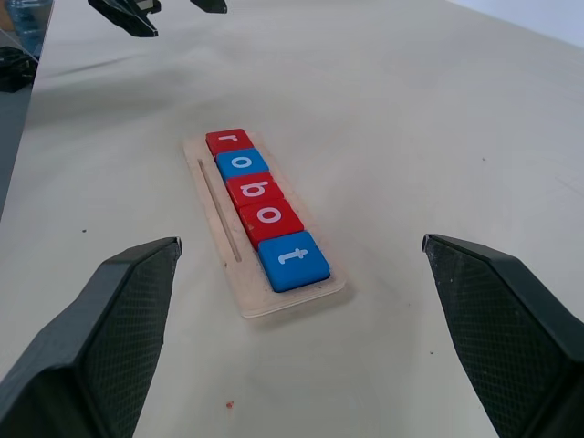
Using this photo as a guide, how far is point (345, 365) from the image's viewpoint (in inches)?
6.07

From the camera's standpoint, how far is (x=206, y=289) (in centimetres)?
17.9

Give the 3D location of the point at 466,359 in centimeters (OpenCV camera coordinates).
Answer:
(4.2, 3.3, 8.2)

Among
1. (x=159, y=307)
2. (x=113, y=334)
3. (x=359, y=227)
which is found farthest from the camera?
(x=359, y=227)

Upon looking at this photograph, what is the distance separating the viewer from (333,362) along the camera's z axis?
15.5cm

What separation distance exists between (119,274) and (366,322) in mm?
126

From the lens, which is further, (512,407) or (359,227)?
(359,227)

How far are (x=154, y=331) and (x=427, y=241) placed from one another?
0.251 ft

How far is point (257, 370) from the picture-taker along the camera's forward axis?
15.2 cm

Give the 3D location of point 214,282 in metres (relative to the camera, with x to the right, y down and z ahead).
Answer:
(-0.037, 0.032, 0.183)

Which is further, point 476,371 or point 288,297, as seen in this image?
point 288,297

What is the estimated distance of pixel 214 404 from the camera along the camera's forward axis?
142 mm

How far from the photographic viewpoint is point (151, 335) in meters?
0.08

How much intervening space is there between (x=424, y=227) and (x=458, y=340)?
13.9 cm

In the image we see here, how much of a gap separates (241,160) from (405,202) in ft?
0.37

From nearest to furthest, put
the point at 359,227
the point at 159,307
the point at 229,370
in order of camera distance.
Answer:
the point at 159,307 < the point at 229,370 < the point at 359,227

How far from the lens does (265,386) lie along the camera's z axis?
0.15 meters

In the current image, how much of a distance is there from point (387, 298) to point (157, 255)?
4.96 inches

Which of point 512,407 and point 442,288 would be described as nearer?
point 512,407

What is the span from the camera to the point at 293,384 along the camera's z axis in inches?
5.84

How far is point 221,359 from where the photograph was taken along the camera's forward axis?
15.5 cm

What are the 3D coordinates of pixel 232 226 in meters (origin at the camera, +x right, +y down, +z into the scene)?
(-0.031, 0.005, 0.206)

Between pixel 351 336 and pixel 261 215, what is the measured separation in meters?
0.08
